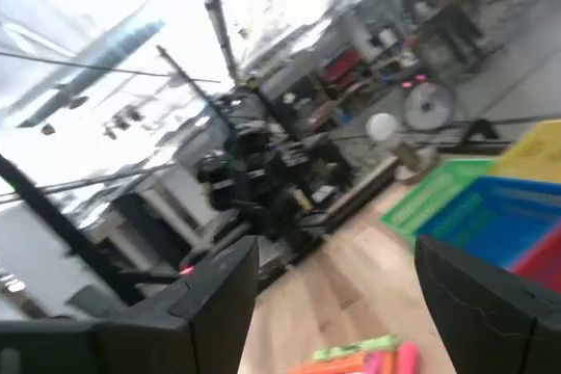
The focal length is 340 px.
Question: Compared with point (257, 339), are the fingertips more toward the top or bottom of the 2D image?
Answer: The fingertips are nearer the top of the 2D image than point (257, 339).

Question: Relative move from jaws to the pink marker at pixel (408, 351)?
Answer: My fingers reach the pink marker at pixel (408, 351) once I move 9.4 centimetres right, 21.7 centimetres down and 16.4 centimetres forward.

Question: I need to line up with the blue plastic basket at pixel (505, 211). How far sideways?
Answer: To line the gripper up with the blue plastic basket at pixel (505, 211), it needs to move 23.5 centimetres right.

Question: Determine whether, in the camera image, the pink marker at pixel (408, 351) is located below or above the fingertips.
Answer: The pink marker at pixel (408, 351) appears below the fingertips in the camera image.

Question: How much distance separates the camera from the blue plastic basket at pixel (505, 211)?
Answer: Looking through the camera, the blue plastic basket at pixel (505, 211) is about 41.1 centimetres away.

